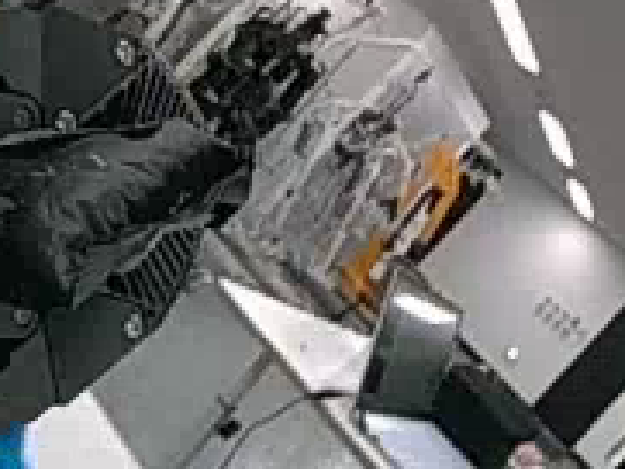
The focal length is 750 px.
From the viewpoint of this photo, point [612, 105] is 5.45 m away.
From the lens, point [602, 412] is about 8.48 m away.
The extra depth of point [505, 346] over point [440, 463] is 7.51 m.
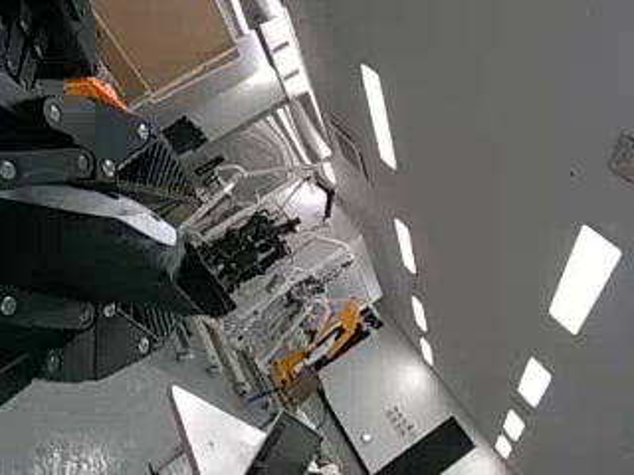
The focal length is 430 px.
From the viewpoint of this photo, point [587, 428] is 4.16 m away.
From the lens, point [250, 224] is about 3.28 m away.
The extra depth of point [226, 52] over point [30, 448] is 2.14 m.
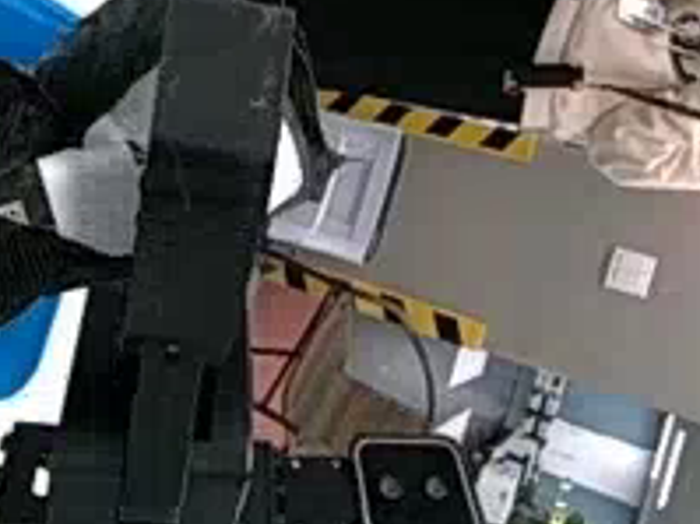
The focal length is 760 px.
From the viewpoint of this photo, point [638, 307] is 2.24 m away.
From the lens, point [592, 318] is about 2.28 m away.
The extra depth of point [610, 43] over point [114, 483] is 1.19 m.
